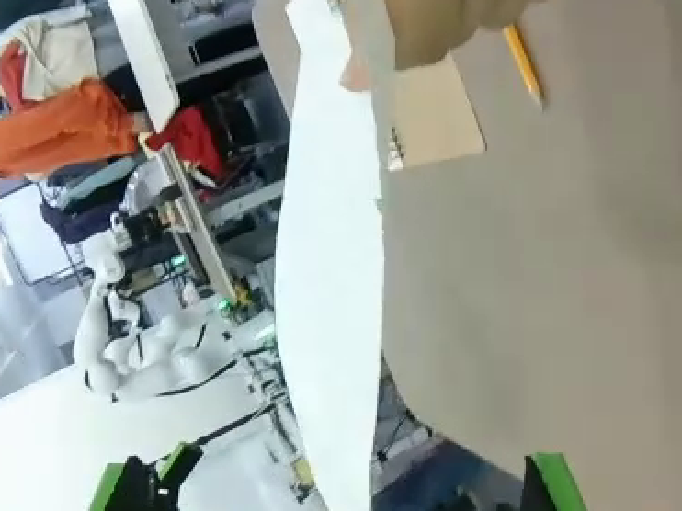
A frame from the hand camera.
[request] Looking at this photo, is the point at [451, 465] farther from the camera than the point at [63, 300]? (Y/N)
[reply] N
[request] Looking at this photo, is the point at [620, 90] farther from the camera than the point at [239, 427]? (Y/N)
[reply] N
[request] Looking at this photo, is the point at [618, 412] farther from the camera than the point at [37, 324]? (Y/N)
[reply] N
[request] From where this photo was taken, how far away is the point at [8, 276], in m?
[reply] ~5.34 m
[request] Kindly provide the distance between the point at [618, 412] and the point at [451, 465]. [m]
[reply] ~2.42 m
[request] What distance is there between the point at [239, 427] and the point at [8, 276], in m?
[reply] ~3.49 m
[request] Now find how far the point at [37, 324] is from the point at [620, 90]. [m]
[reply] ~6.09 m
